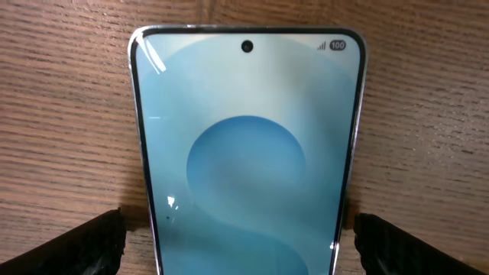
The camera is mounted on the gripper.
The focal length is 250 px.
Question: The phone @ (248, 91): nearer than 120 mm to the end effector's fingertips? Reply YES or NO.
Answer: YES

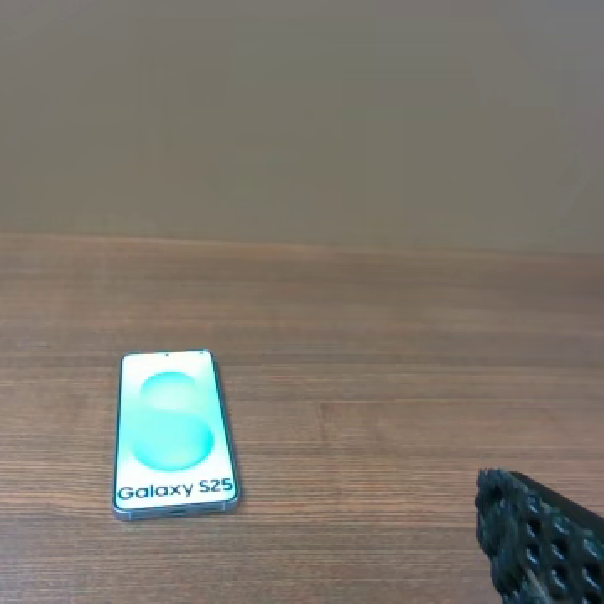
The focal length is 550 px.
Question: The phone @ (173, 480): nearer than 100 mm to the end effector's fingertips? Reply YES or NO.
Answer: NO

